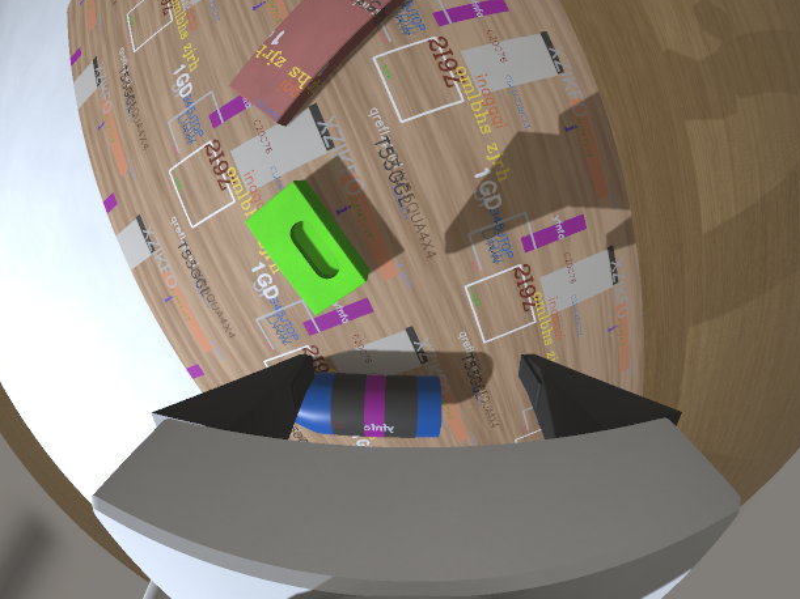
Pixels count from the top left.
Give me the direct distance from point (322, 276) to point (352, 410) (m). 0.08 metres
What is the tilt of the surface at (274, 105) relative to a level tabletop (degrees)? 0°
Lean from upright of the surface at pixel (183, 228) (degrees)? 90°
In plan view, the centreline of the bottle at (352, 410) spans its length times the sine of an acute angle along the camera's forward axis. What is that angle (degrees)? 2°
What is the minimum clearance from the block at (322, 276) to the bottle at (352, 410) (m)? 0.04 metres
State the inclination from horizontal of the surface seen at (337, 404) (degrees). 38°
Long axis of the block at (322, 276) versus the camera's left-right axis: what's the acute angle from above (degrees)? 56°
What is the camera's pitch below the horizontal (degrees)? 69°
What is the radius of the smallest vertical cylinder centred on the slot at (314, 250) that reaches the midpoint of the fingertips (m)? 0.06 metres
